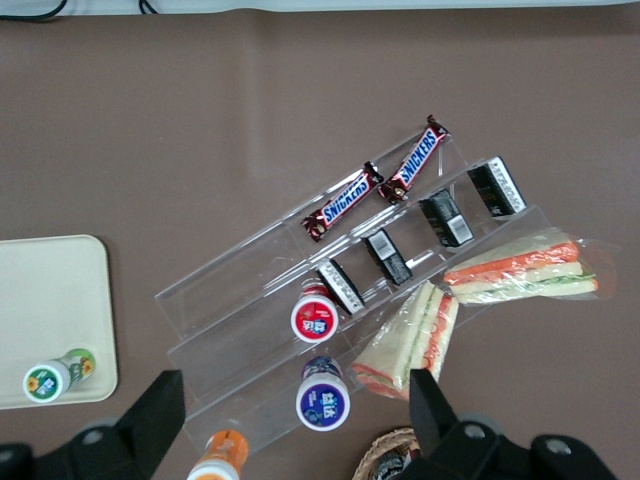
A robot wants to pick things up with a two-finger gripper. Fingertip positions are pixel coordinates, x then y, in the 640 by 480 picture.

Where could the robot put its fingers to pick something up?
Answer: [[368, 266], [400, 245]]

